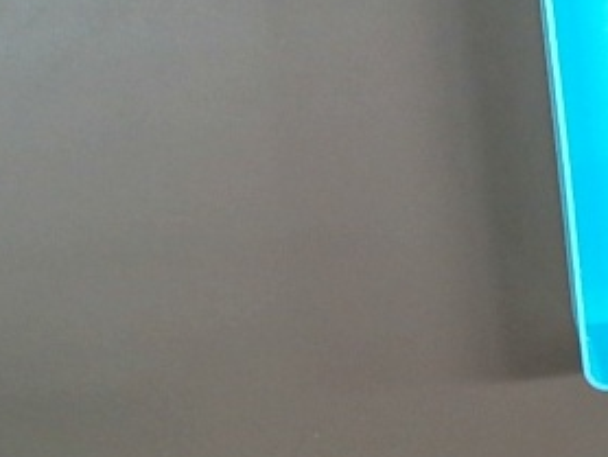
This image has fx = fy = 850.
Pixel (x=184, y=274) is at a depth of 63.1cm.
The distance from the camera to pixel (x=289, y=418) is 63.9cm.
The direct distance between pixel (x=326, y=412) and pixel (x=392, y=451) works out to 5.7cm.
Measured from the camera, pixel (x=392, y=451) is 63.1cm away.
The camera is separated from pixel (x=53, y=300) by 65.1cm.
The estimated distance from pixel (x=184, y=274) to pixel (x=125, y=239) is 4.9cm.
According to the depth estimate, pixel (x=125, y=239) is 63.4cm from the camera.
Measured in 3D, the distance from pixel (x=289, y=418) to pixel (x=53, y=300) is 19.2cm.
